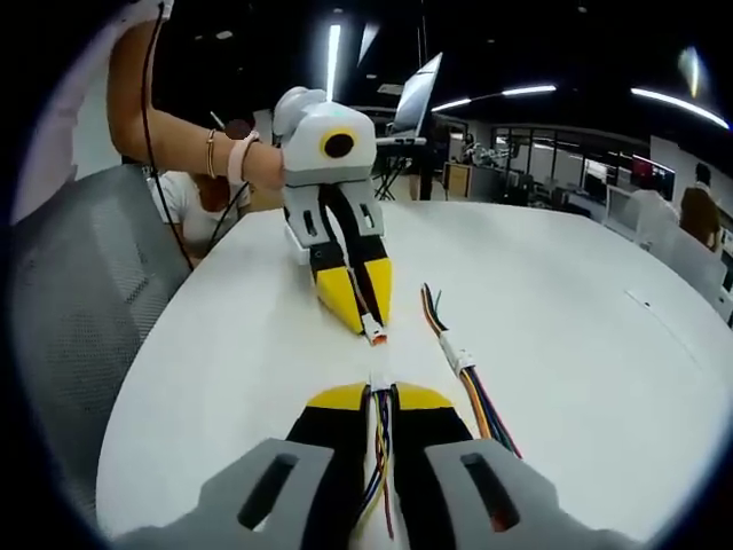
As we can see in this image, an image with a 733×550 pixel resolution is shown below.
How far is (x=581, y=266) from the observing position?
27.8cm

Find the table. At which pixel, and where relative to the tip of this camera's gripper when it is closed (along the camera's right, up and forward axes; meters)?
(573,321), offset (0.176, 0.015, 0.041)

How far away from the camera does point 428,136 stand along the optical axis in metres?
0.494

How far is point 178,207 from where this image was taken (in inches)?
16.95

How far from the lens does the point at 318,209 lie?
18.5 cm

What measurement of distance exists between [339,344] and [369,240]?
8.2cm

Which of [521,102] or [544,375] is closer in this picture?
[544,375]

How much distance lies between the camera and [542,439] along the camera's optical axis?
8.4cm

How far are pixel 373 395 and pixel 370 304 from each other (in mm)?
74

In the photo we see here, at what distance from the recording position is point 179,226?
452mm

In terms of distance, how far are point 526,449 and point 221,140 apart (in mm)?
369

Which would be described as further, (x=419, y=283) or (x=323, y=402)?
(x=419, y=283)

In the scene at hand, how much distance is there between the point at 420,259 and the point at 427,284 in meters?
0.057

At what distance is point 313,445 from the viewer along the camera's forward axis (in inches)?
2.52

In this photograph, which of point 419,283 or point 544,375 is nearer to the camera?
point 544,375

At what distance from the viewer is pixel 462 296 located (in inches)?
8.23

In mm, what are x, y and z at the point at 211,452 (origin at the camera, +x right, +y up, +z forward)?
(-83, -88, 77)

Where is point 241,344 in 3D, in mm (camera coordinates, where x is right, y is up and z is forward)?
(-96, -47, 149)
